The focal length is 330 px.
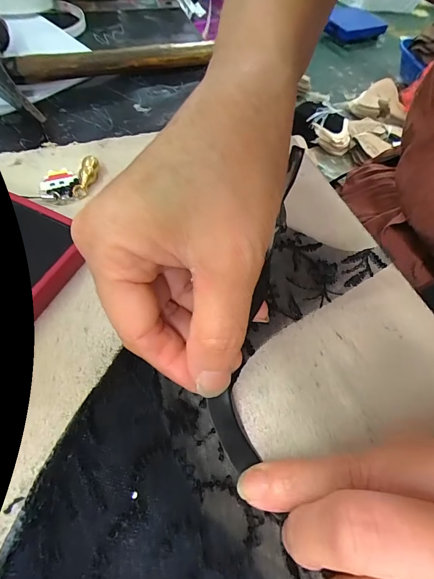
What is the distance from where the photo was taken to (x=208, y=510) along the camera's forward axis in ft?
0.389

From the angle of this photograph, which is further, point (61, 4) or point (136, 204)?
point (61, 4)

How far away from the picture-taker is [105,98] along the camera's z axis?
303 millimetres

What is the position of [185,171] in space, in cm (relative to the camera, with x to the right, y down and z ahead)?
(-1.0, -3.8, 10.5)

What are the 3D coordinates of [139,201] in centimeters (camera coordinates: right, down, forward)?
(-2.5, -2.8, 10.5)

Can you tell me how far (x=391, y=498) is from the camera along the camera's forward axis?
89mm

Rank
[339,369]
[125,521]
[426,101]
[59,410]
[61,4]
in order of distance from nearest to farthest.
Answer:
1. [125,521]
2. [59,410]
3. [339,369]
4. [426,101]
5. [61,4]

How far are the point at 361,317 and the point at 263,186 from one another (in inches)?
4.07

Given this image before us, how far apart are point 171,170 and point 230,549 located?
0.427ft

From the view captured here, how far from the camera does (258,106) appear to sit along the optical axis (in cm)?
10.9

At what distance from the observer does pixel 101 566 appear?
0.094 meters

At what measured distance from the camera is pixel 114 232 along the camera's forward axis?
4.14 inches

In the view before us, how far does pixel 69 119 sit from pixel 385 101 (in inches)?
78.57

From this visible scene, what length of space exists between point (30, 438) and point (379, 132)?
1.807 meters

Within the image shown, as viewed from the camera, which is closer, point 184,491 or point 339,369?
point 184,491

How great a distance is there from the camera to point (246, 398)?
0.484 feet

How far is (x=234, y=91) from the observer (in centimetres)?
10.8

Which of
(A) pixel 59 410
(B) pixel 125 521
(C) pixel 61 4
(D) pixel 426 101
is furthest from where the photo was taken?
(C) pixel 61 4

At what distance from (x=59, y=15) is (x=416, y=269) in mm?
465

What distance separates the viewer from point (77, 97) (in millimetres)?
299

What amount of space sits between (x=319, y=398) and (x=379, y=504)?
0.065m

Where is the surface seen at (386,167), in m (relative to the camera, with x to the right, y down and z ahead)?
(0.154, -0.110, 0.298)

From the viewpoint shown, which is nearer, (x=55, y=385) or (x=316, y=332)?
(x=55, y=385)
